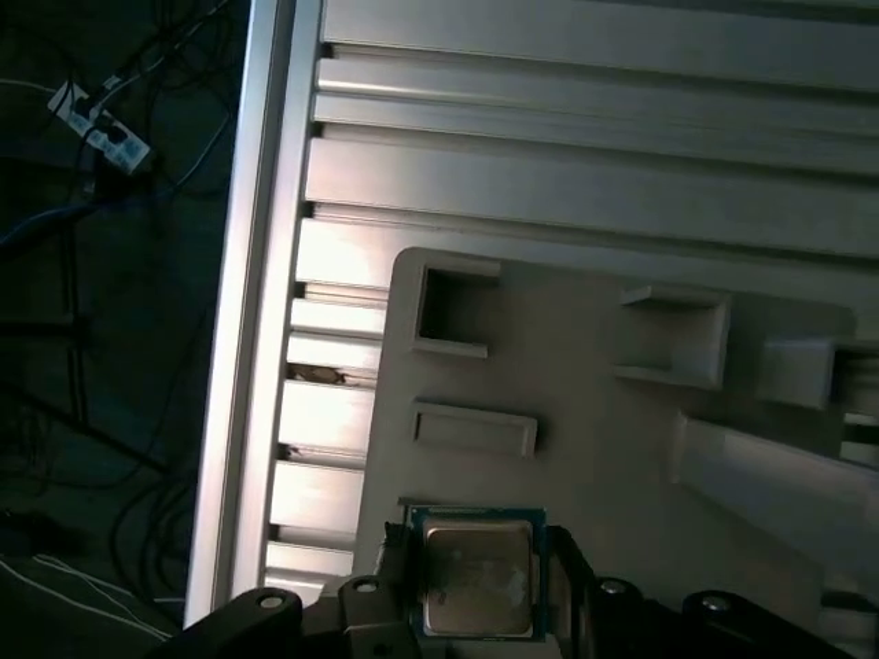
Query: What is the longest dimension of the grey holder block at pixel (444,426)? Use a full sentence.
Result: Taking its longest dimension, the grey holder block at pixel (444,426) measures about 0.055m.
Query: What's the actual width across the grey holder block at pixel (444,426)? Use a full sentence.
Result: The estimated width of the grey holder block at pixel (444,426) is 0.019m.
